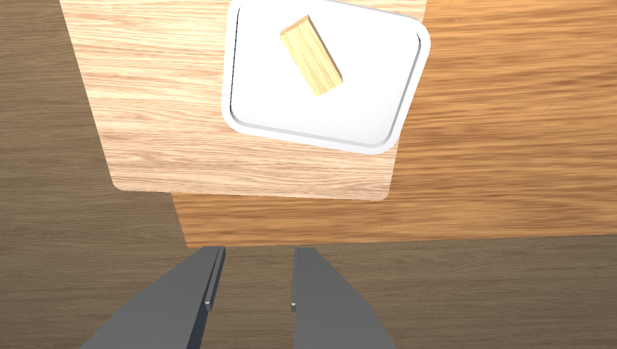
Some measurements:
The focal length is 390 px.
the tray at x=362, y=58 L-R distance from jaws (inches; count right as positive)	2.3
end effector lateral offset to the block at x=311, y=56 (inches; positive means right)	0.6
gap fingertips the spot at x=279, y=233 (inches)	12.1
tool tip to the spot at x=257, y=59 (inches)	8.9
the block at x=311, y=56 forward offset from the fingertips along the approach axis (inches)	8.1
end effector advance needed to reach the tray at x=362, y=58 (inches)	8.9
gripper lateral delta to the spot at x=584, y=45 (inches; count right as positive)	9.4
